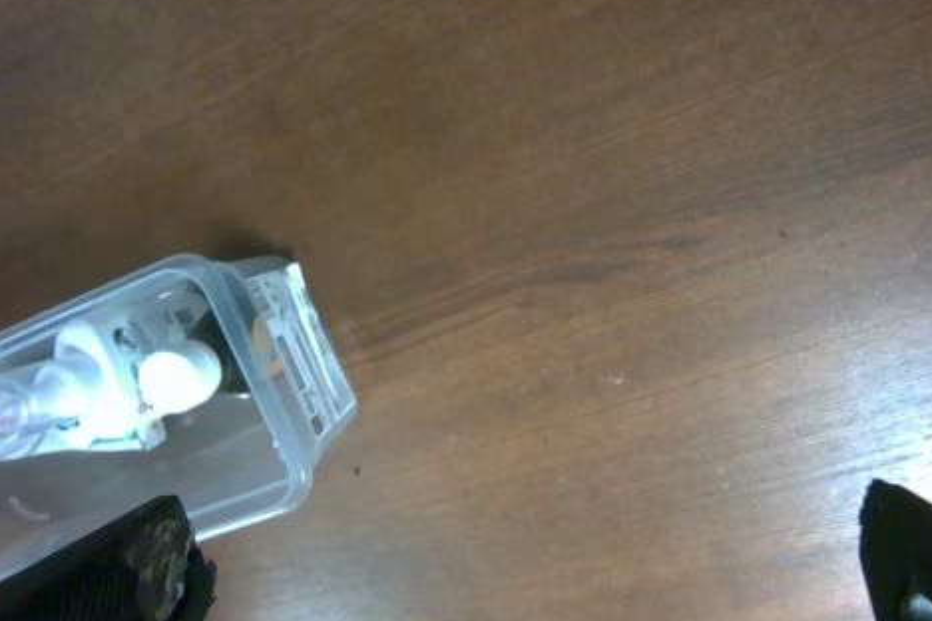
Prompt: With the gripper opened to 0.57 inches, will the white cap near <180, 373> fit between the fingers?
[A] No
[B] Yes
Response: A

